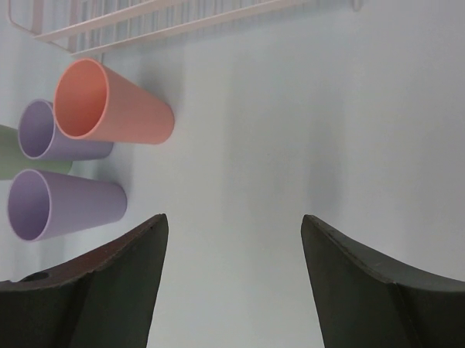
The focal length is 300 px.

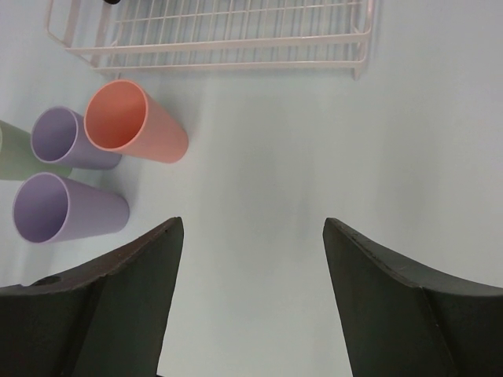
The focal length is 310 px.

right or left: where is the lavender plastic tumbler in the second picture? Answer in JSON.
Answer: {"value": "left"}
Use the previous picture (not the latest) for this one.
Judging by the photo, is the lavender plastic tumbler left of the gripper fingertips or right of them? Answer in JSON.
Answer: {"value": "left"}
